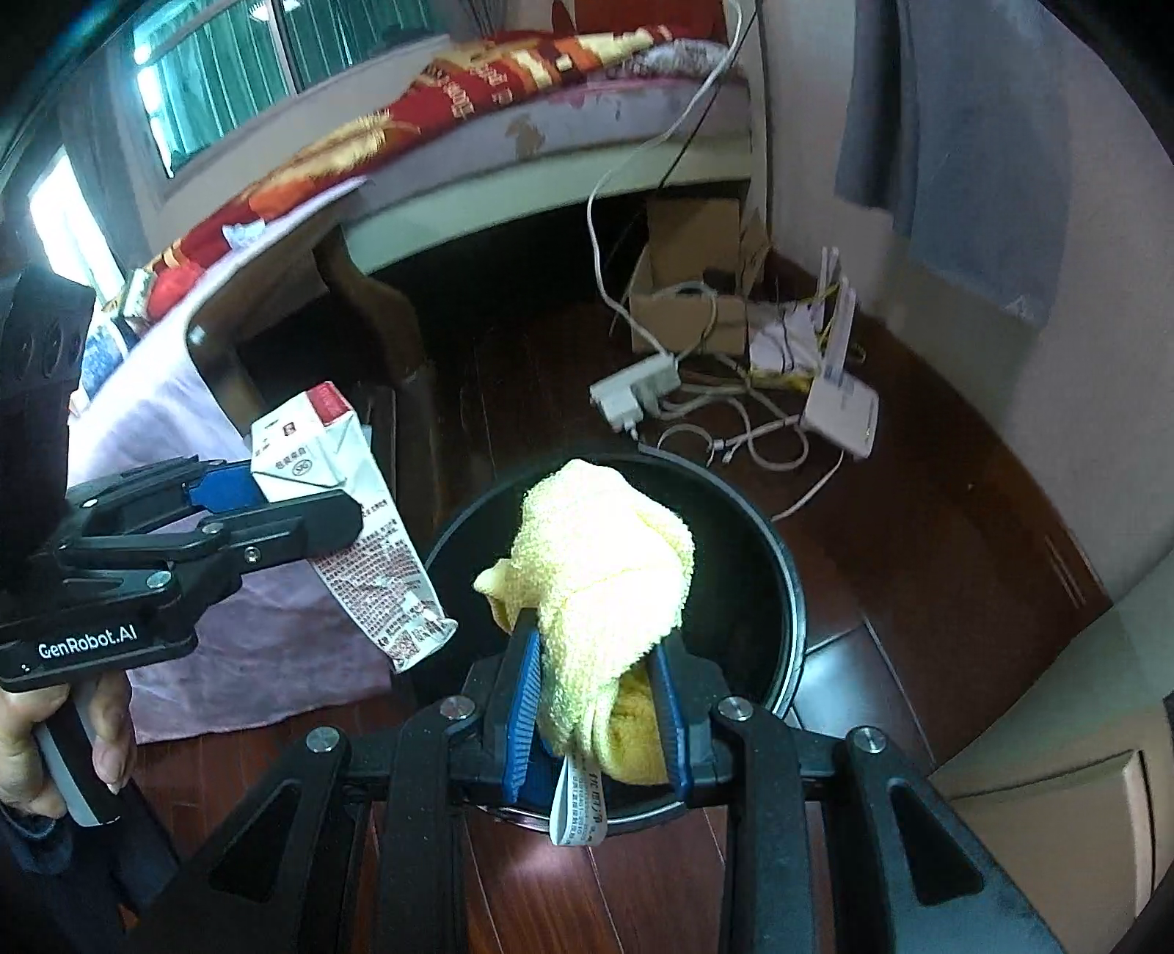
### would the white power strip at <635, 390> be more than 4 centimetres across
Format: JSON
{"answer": true}

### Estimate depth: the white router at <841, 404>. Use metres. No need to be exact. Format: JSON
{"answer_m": 0.57}

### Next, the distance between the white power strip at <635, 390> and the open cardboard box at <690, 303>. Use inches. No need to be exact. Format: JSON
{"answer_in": 7}

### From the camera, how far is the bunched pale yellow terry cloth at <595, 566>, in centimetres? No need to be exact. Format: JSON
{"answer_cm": 11}

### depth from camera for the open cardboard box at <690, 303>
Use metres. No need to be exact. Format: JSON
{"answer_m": 0.67}

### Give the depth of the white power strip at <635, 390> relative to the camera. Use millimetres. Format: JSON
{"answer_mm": 640}

